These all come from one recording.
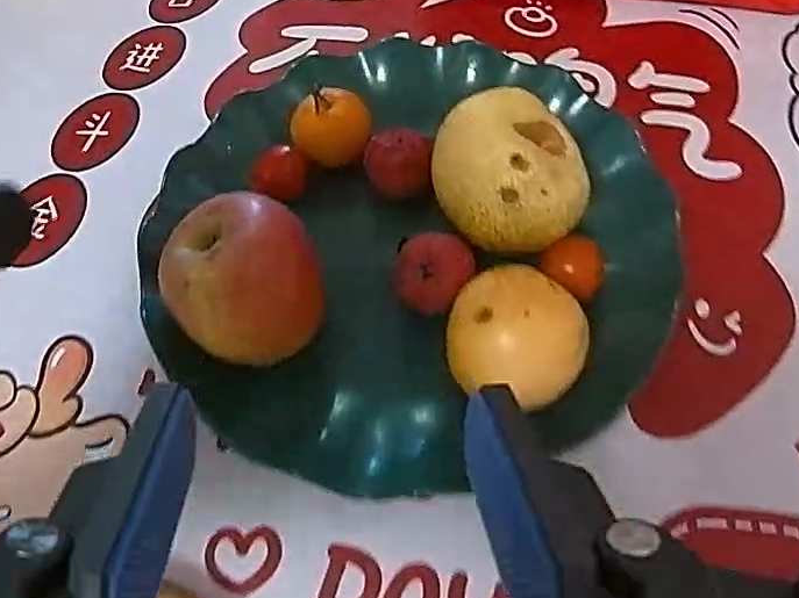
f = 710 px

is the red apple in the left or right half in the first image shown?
left
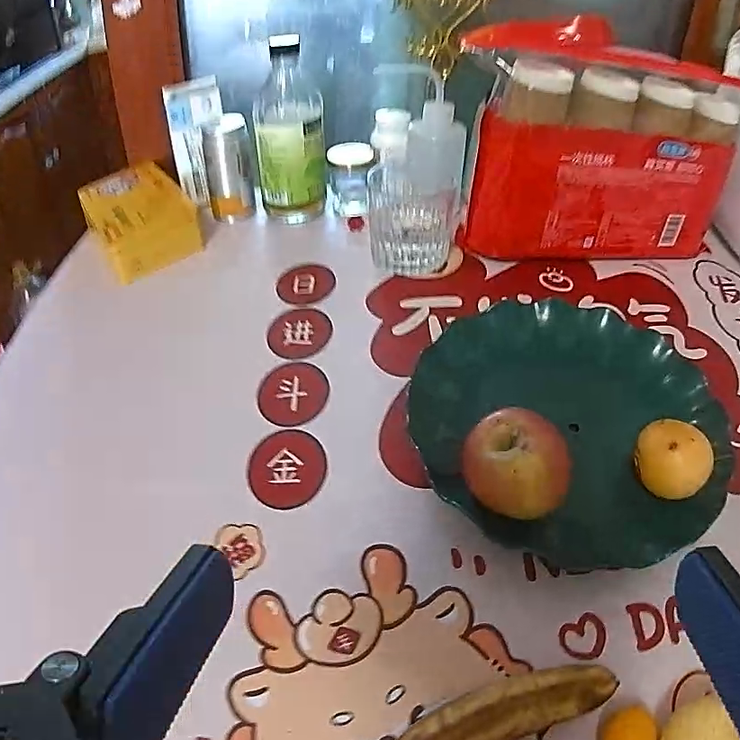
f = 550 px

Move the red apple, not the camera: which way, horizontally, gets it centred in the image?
left
